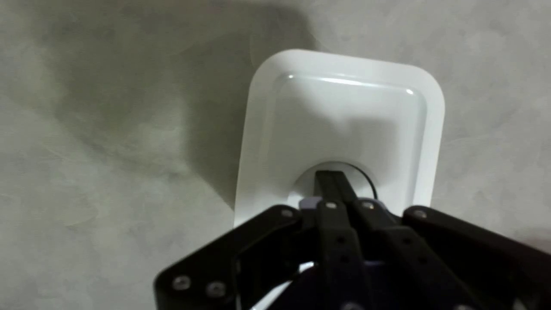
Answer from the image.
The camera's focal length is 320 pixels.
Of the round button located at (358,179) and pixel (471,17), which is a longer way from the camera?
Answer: Pixel (471,17).
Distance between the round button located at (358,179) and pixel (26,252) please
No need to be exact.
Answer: 353 millimeters.
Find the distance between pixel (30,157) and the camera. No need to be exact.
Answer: 314 millimeters.
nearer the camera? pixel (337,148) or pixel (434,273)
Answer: Pixel (434,273).
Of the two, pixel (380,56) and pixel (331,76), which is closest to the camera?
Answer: Pixel (331,76).
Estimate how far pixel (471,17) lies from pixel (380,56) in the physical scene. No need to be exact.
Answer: 103 millimeters.
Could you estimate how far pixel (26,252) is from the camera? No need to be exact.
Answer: 327 millimeters.
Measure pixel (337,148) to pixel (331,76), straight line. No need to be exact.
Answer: 36 millimeters.
